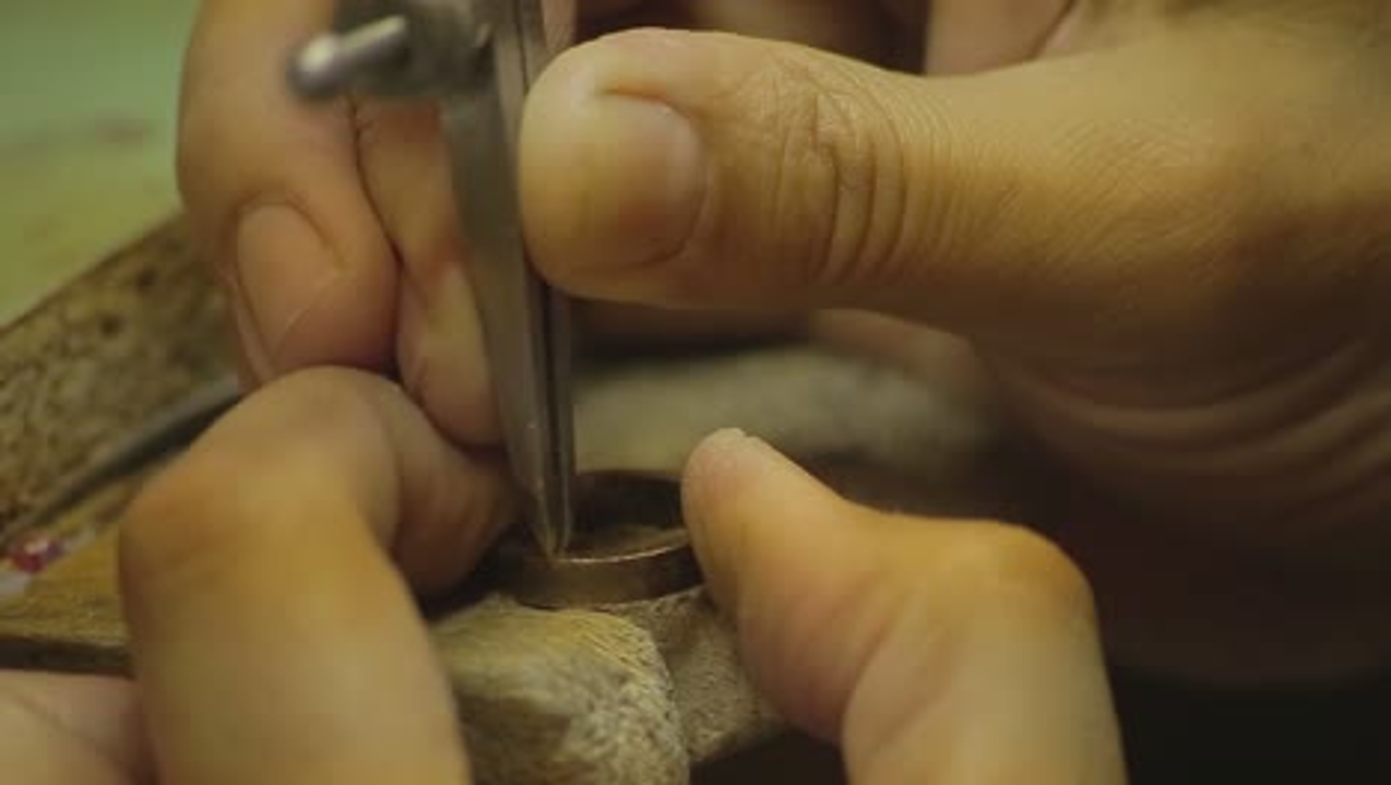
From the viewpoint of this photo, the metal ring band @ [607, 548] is two hundred fifty-eight millimetres away.
